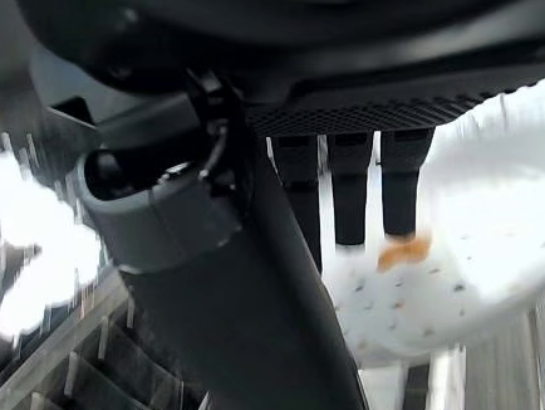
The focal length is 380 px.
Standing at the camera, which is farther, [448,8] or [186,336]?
[186,336]

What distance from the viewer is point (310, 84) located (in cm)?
5.8

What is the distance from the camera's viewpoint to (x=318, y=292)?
0.073 meters

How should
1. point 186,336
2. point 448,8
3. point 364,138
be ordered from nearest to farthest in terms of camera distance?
point 448,8 < point 186,336 < point 364,138

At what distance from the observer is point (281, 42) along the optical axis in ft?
0.167

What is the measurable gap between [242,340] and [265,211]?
0.025m

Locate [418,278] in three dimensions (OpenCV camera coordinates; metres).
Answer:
(0.064, 0.032, 0.161)

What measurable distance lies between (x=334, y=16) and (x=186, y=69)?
0.021 meters

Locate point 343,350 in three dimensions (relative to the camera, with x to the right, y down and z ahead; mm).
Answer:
(15, 31, 79)

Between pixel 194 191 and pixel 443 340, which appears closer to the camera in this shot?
pixel 194 191

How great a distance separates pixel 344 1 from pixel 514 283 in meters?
0.123

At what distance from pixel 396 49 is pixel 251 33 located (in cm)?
1.9

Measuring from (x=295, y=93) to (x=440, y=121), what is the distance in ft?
0.122

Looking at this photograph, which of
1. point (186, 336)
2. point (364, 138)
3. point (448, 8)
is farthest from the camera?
point (364, 138)

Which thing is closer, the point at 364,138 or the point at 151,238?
the point at 151,238

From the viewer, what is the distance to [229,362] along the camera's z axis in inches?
2.82

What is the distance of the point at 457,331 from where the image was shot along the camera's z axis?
0.128 meters

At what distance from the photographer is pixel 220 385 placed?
73 mm

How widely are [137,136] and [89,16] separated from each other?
16mm

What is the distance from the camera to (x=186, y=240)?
0.198 ft

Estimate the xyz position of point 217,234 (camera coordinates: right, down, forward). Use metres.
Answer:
(-0.009, 0.005, 0.061)

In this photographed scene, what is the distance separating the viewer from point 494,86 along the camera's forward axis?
0.060 meters

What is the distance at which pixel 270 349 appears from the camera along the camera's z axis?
2.82 inches
